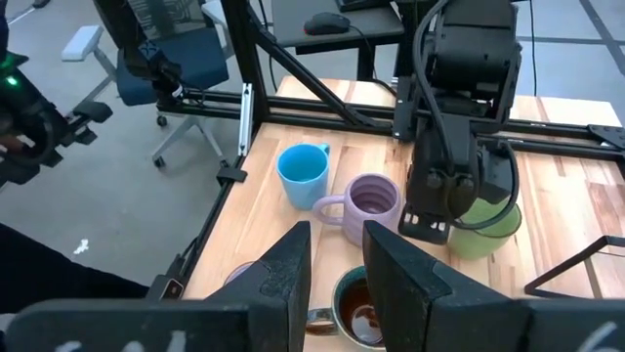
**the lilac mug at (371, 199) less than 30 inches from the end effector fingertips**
Yep

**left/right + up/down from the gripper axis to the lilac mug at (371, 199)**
Right by 3.5 inches; down by 6.3 inches

